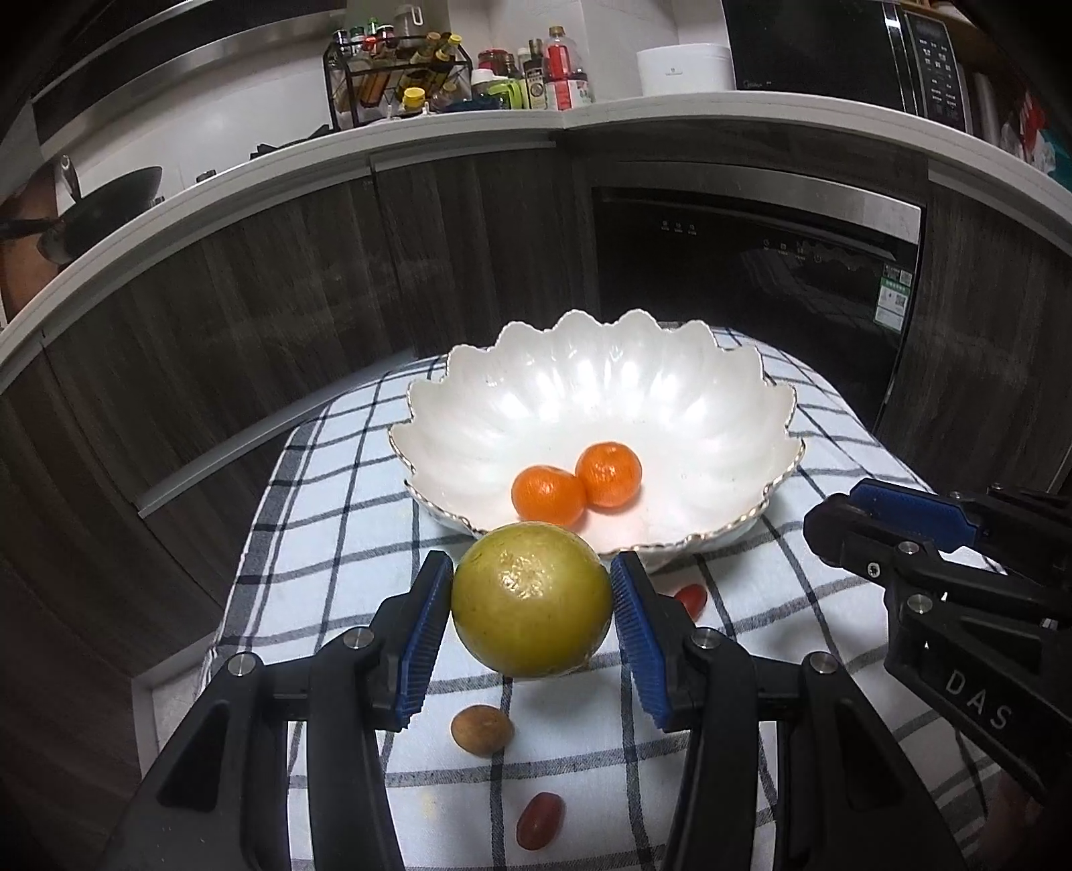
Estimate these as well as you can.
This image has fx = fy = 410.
the large yellow-green fruit, width
(1) 0.043 meters
(2) 0.022 meters
(1) 0.043 meters
I need to know which is nearer the camera, the large yellow-green fruit or the white scalloped bowl.
(1) the large yellow-green fruit
(2) the white scalloped bowl
(1) the large yellow-green fruit
Please give distance of the large yellow-green fruit at column 530, row 597 from the white scalloped bowl at column 701, row 415.
(1) 0.556 meters
(2) 0.283 meters
(3) 1.092 meters
(4) 0.144 meters
(2) 0.283 meters
